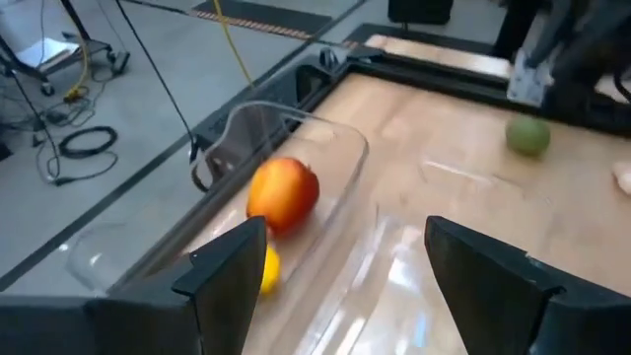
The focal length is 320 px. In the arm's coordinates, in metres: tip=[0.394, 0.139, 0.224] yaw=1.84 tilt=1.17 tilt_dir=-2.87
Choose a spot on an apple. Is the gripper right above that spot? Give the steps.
Apple: pixel (284, 195)
Spot straight below the gripper: below the image
Error right in the image ≈ -0.048 m
Error up in the image ≈ 0.164 m
Image right, in the arm's axes = (cos(yaw), sin(yaw)) = (cos(1.84), sin(1.84)) = (-0.266, 0.964)
Image up, in the arm's axes = (-sin(yaw), cos(yaw)) = (-0.964, -0.266)
Move = error right × image right + error up × image up = -0.048 × (-0.266, 0.964) + 0.164 × (-0.964, -0.266) = (-0.145, -0.090) m
New position = tip + move = (0.394, 0.139) + (-0.145, -0.090) = (0.249, 0.049) m
Distance to move = √((-0.145)² + (-0.090)²) = 0.171 m
Lined up (within 0.02 m)? 0.171 ≥ 0.02, so no
